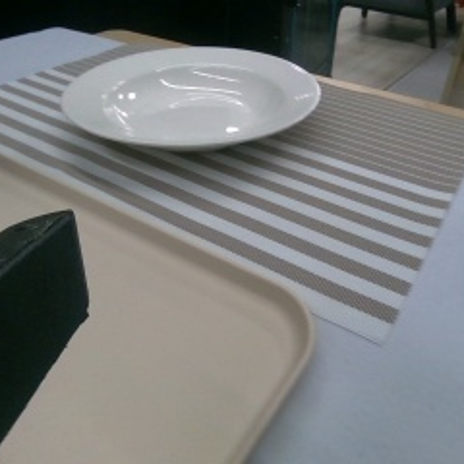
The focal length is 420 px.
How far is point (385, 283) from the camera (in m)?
0.23
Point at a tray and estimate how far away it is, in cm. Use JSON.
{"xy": [171, 381], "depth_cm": 18.2}
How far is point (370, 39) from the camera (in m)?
3.19
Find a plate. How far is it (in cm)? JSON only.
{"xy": [186, 99], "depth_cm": 40.4}
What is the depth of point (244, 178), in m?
0.31
